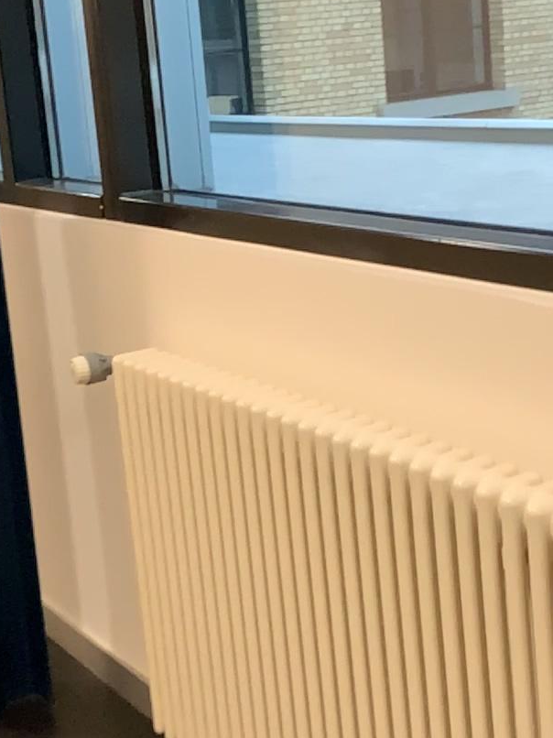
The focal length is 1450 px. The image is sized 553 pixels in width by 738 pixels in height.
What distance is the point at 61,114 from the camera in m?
2.87

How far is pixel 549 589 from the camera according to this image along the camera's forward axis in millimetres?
1685

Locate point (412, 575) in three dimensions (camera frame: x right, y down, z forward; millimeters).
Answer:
(177, 270, 1921)

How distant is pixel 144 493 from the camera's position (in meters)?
2.63

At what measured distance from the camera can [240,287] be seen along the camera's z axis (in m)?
2.42

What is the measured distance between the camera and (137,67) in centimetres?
282

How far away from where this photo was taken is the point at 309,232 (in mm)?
2208

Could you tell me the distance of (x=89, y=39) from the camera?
9.11 ft

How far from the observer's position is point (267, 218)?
7.68 ft

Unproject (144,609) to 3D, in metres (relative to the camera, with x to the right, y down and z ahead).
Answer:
(-0.24, 0.44, 2.71)

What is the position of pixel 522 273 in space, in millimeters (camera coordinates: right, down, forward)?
(305, -119, 1807)

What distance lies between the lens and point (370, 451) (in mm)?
1942
